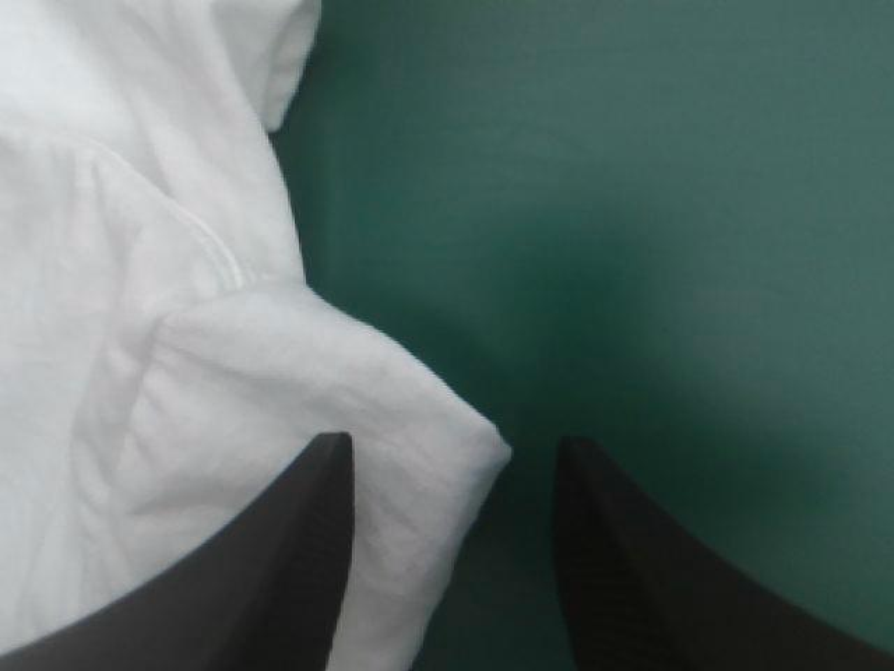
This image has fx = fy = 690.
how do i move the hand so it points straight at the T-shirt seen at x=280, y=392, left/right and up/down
left by 3.1 cm; up by 1.4 cm
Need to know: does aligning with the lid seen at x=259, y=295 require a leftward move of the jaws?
not in view
